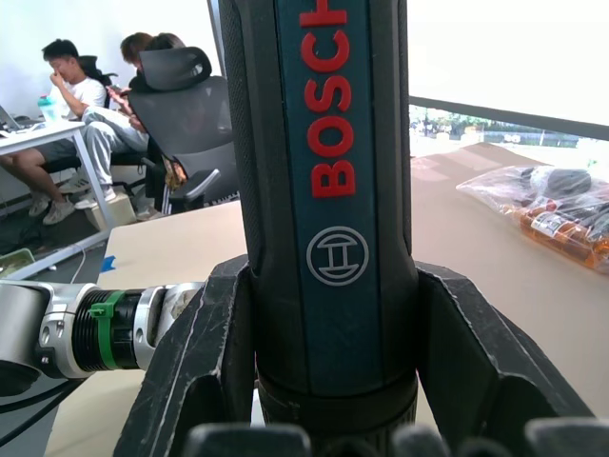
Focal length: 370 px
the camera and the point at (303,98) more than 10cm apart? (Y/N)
N.
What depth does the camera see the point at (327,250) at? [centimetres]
6.9
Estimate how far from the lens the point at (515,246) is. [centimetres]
47.2
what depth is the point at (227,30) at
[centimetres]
6.5
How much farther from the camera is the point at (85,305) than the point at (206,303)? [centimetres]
20.7
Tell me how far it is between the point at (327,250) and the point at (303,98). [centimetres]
2.7
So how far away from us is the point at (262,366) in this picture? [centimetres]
8.3
